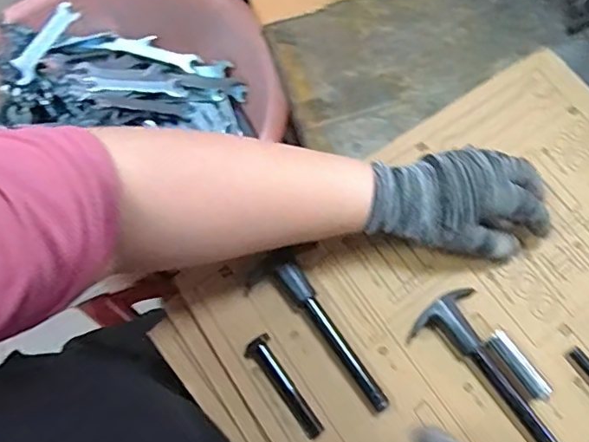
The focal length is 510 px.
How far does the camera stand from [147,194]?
27.9 cm

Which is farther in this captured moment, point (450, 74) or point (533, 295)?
point (450, 74)

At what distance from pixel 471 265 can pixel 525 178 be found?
2.97 inches

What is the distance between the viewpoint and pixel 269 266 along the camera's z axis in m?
0.38

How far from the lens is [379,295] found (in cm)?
37.1

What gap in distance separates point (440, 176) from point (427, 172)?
0.040 feet

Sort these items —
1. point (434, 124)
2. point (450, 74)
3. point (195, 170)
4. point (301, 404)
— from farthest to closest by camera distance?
point (450, 74) > point (434, 124) > point (301, 404) > point (195, 170)

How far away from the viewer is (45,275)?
0.25 m

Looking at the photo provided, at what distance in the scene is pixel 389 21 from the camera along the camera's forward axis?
0.49 meters

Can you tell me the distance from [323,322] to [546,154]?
232 millimetres

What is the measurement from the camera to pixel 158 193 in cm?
28.3

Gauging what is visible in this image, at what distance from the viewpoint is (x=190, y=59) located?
697 millimetres

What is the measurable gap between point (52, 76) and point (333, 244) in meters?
0.44

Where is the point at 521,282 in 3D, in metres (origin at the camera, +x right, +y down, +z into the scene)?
(0.171, 0.046, 0.366)

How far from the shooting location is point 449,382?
347 millimetres

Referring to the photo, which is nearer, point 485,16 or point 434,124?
point 434,124

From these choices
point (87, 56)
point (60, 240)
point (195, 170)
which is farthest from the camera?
point (87, 56)

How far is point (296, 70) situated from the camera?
474 millimetres

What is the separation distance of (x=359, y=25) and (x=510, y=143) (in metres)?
0.19

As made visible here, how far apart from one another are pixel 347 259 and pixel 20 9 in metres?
0.52

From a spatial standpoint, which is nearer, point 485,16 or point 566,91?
point 566,91

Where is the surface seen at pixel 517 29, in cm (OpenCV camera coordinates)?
(21.7, -18.8, 47.3)

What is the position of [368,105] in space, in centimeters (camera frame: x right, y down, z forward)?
(6.8, -10.4, 45.7)
